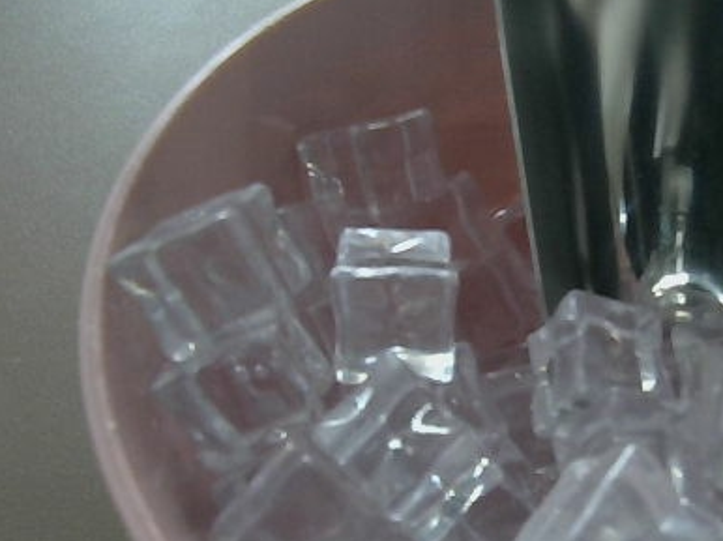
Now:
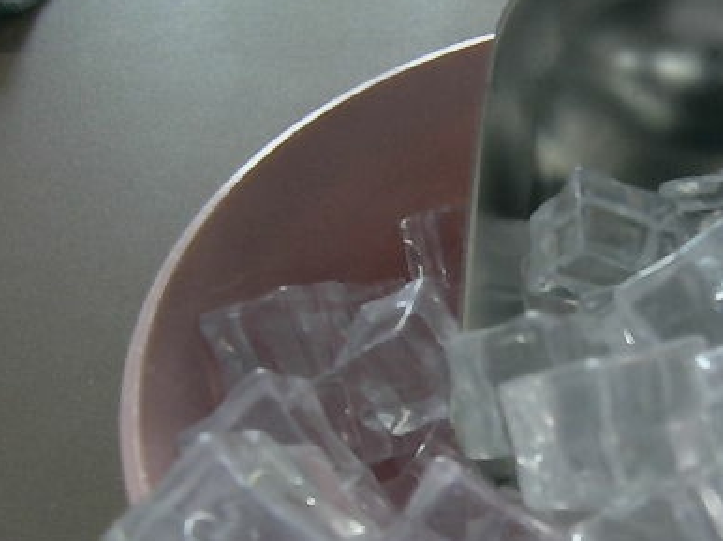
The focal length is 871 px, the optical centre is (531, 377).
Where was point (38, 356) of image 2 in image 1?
[5, 230]
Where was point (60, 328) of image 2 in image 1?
[27, 206]
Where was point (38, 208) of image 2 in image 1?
[8, 101]
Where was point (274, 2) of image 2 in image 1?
out of view
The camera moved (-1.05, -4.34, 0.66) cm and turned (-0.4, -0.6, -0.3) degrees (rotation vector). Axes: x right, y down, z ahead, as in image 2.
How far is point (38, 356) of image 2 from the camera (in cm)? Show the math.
In image 1: (5, 230)
Lens distortion: small
Corrected for the turn = (5, 230) rotated by (0.4, 0.6, 0.3) degrees = (18, 222)
Shift in y = 222 − 356 = -134 px
Pixels from centre = 222 − 377 = -155 px
Depth = (focal length × move down − pixels from centre × move ahead) / shift = (871 × (-4.34) − (-155) × 0.66) / (-134) = (-3780.14 − (-102.3)) / (-134) = -3677.84 / (-134) = 27.4 cm
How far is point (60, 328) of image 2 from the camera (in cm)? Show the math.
In image 1: (27, 206)
Lens distortion: small
Corrected for the turn = (27, 206) rotated by (0.4, 0.6, 0.3) degrees = (39, 198)
Shift in y = 198 − 328 = -130 px
Pixels from centre = 198 − 377 = -179 px
Depth = (focal length × move down − pixels from centre × move ahead) / shift = (871 × (-4.34) − (-179) × 0.66) / (-130) = (-3780.14 − (-118.14)) / (-130) = -3662 / (-130) = 28.2 cm
